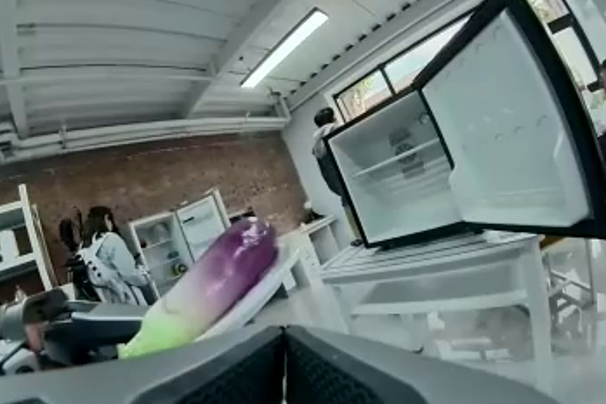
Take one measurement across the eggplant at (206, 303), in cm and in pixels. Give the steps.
Actual span ≈ 4.0 cm
Edge pixels: (180, 277), (221, 318)
Apparent span = √((221 - 180)² + (318 - 277)²) = 58 px
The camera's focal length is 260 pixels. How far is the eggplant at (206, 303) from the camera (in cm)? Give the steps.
Distance = focal length × actual span / apparent span = 260 × 4.0 / 58 = 17.9 cm
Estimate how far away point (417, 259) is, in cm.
73.6
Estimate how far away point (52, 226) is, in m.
2.117
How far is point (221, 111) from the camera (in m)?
3.777
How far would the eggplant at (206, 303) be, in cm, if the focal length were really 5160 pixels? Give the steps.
Distance = focal length × actual span / apparent span = 5160 × 4.0 / 58 = 355.9 cm
